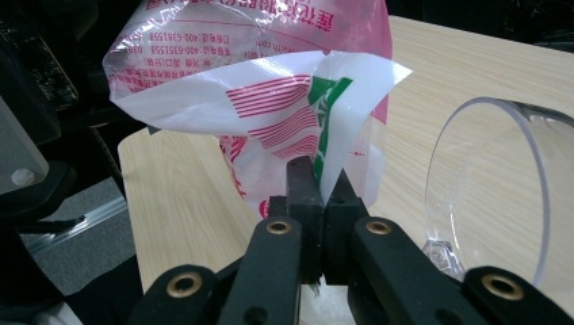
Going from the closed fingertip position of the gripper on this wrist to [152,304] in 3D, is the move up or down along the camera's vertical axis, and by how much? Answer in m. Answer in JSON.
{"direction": "down", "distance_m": 0.020}

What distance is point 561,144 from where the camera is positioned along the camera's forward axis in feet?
0.26

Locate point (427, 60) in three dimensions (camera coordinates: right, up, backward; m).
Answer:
(0.223, 0.162, -0.464)

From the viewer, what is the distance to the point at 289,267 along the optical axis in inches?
2.37

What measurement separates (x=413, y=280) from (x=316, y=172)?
4.8 centimetres

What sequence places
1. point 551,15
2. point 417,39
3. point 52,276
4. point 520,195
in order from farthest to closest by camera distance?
point 551,15 → point 52,276 → point 417,39 → point 520,195

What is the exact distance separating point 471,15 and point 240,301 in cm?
169.0

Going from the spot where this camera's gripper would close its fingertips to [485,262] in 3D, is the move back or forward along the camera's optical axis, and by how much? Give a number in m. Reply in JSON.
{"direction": "forward", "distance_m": 0.119}

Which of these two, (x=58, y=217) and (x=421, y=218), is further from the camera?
(x=58, y=217)

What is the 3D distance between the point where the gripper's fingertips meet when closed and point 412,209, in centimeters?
20.4

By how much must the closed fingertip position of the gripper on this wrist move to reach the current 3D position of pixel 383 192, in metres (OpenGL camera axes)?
(0.090, -0.025, -0.188)

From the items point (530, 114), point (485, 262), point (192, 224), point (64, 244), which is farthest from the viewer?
point (64, 244)

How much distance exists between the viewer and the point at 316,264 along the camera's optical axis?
8.4cm

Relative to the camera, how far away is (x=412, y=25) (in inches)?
22.35

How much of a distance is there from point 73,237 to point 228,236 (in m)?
1.25

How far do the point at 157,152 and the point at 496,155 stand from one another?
1.430ft

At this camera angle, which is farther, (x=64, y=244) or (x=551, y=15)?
(x=551, y=15)

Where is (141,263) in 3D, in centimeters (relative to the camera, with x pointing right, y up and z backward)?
(-15.1, -10.5, -30.5)

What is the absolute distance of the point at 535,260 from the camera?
0.734ft

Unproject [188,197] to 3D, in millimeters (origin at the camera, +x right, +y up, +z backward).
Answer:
(-120, -43, -360)

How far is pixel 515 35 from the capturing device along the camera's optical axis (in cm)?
145.6

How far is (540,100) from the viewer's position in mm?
345

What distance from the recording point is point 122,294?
36.0 centimetres

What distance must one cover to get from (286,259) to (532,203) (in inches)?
11.47

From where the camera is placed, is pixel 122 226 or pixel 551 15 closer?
pixel 122 226

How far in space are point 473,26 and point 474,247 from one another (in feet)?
4.92

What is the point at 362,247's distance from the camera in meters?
0.07
